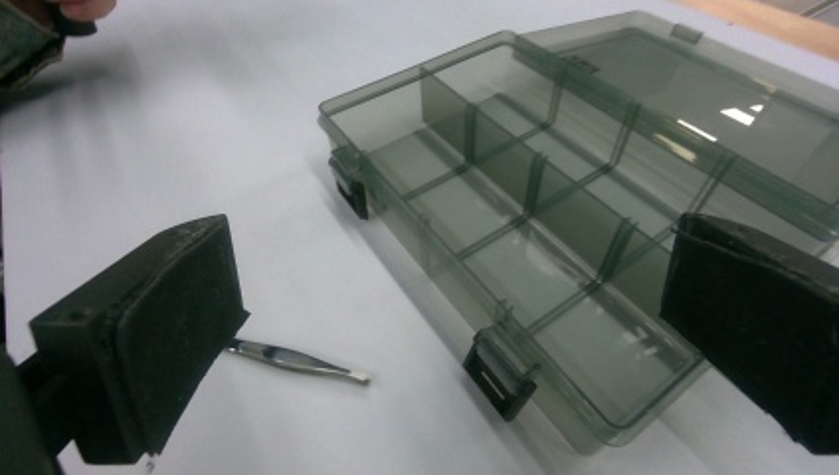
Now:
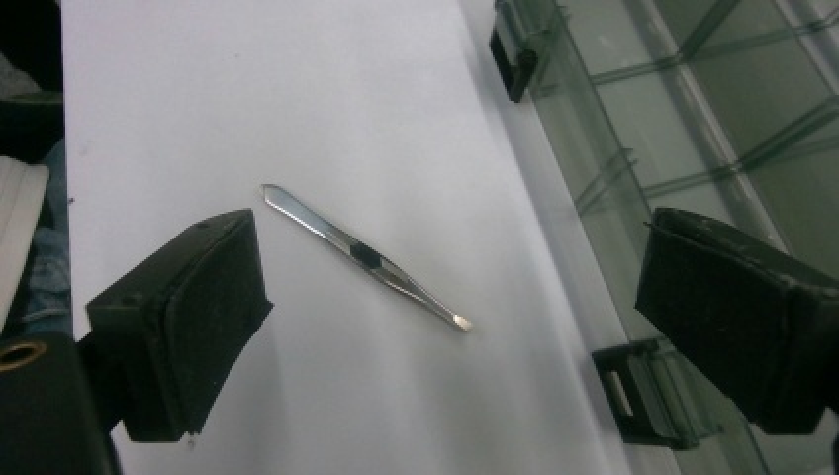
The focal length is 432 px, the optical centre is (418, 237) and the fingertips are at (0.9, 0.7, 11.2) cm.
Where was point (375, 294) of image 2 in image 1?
[287, 381]
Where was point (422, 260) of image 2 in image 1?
[321, 344]
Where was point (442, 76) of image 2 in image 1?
[311, 218]
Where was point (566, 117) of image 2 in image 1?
[397, 221]
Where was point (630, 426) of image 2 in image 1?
[504, 405]
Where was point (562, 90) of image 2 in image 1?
[389, 205]
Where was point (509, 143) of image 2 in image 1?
[369, 246]
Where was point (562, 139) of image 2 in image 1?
[398, 230]
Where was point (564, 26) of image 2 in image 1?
[370, 164]
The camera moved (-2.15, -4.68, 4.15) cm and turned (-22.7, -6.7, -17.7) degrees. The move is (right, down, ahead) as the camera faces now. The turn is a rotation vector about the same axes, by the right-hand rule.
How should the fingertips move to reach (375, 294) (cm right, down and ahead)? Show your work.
In image 1: (287, 381)
Lens distortion: small
Without the rotation = (287, 381) rotated by (22.7, 6.7, 17.7) degrees = (334, 170)
Parallax in y = 170 - 294 = -124 px
Pixels from centre = 170 - 237 = -67 px
Depth = (focal length * move down - pixels from centre * move ahead) / parallax = (432 * (-4.68) - (-67) * 4.15) / (-124) = (-2021.76 - (-278.05)) / (-124) = -1743.71 / (-124) = 14.1 cm
Right of the camera = (x - centre x) * depth / focal length = (375 - 418) * 14.1 / 432 = -1.4 cm
Down from the camera = (y - centre y) * depth / focal length = (294 - 237) * 14.1 / 432 = 1.9 cm
From the fingertips = (right, down, depth) - fingertips = (-1.4, 1.9, 14.1) - (0.9, 0.7, 11.2) = (-2.3, 1.2, 2.9) cm
Would closing now pinch that exact spot? no
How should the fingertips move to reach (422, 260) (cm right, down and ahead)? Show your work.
In image 1: (321, 344)
Lens distortion: small
Without the rotation = (321, 344) rotated by (22.7, 6.7, 17.7) degrees = (372, 146)
Parallax in y = 146 - 260 = -114 px
Pixels from centre = 146 - 237 = -91 px
Depth = (focal length * move down - pixels from centre * move ahead) / parallax = (432 * (-4.68) - (-91) * 4.15) / (-114) = (-2021.76 - (-377.65)) / (-114) = -1644.11 / (-114) = 14.4 cm
Right of the camera = (x - centre x) * depth / focal length = (422 - 418) * 14.4 / 432 = 0.1 cm
Down from the camera = (y - centre y) * depth / focal length = (260 - 237) * 14.4 / 432 = 0.8 cm
From the fingertips = (right, down, depth) - fingertips = (0.1, 0.8, 14.4) - (0.9, 0.7, 11.2) = (-0.8, 0.1, 3.2) cm
Would closing now pinch that exact spot? no
